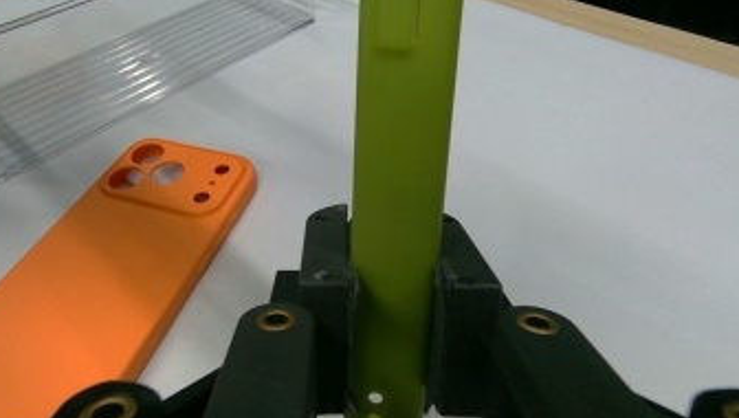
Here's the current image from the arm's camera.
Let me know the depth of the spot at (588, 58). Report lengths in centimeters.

34

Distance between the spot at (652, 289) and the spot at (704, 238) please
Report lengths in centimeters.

4

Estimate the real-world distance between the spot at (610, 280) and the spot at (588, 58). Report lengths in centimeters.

19

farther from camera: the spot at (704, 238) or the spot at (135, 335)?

spot at (704, 238)

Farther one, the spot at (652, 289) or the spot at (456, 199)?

spot at (456, 199)

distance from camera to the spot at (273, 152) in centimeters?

27

